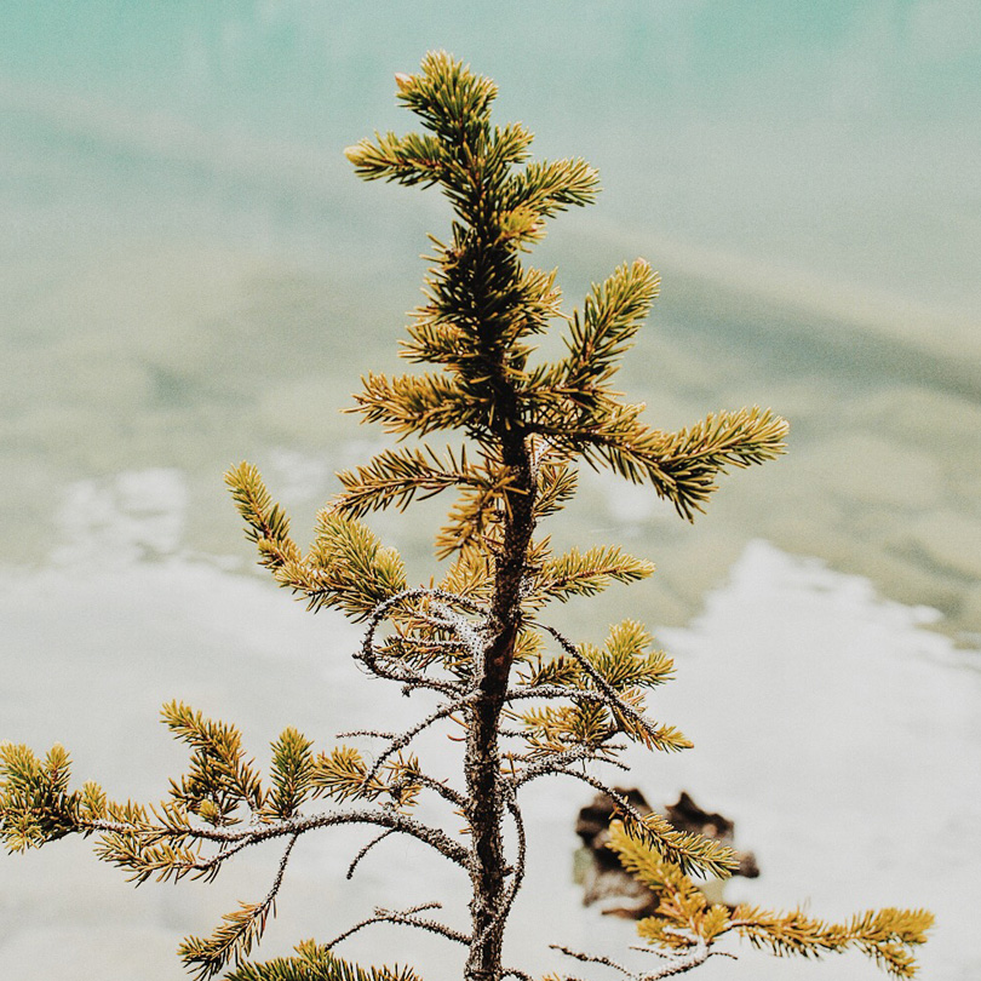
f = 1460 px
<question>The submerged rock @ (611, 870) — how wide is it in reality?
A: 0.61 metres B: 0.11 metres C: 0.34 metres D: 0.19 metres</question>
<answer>D</answer>
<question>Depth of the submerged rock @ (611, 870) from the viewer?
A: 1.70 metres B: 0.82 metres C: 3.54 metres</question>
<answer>A</answer>
